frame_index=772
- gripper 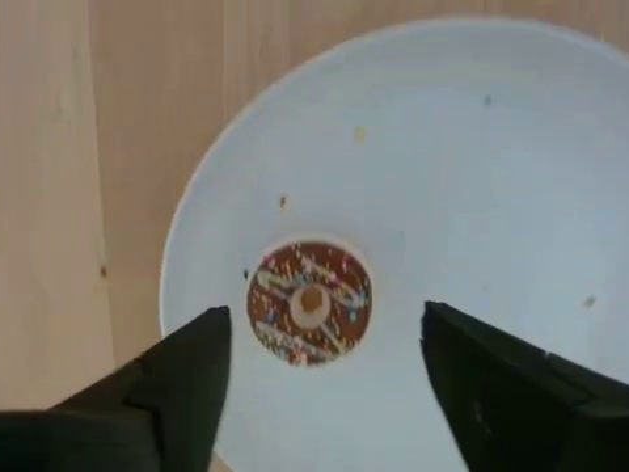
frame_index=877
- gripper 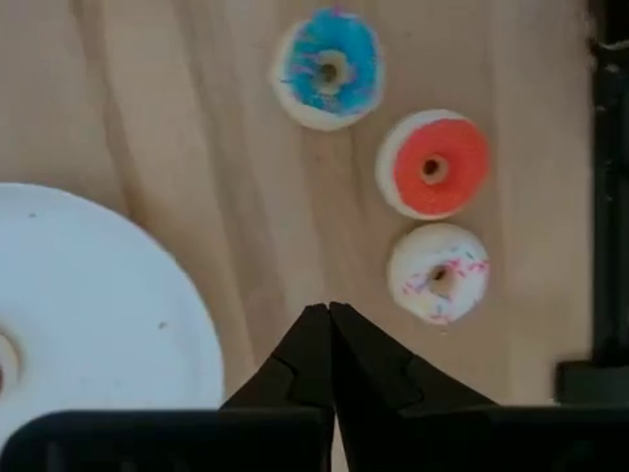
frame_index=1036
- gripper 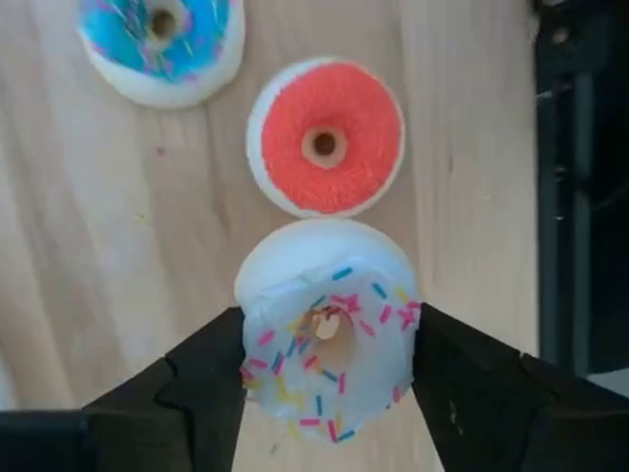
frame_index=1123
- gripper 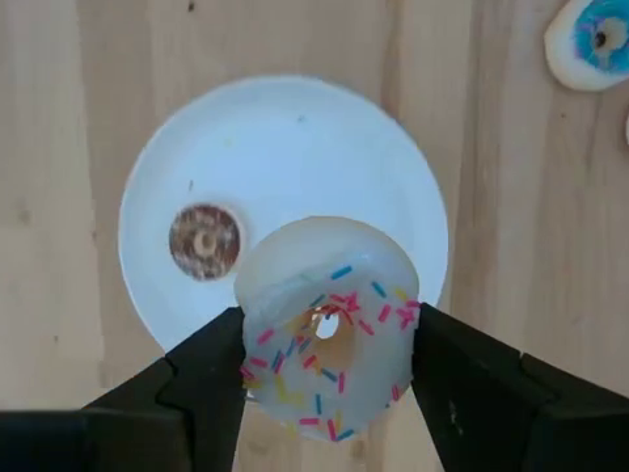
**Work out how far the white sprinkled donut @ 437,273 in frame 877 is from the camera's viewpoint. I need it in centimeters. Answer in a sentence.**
The distance from the camera to the white sprinkled donut @ 437,273 in frame 877 comes out to 22 centimetres.

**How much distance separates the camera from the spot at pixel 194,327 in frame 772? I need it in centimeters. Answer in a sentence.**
The distance from the camera to the spot at pixel 194,327 in frame 772 comes out to 9 centimetres.

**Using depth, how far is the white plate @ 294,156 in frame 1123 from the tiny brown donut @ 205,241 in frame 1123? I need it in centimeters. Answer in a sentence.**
distance from the white plate @ 294,156 in frame 1123 to the tiny brown donut @ 205,241 in frame 1123 is roughly 7 centimetres

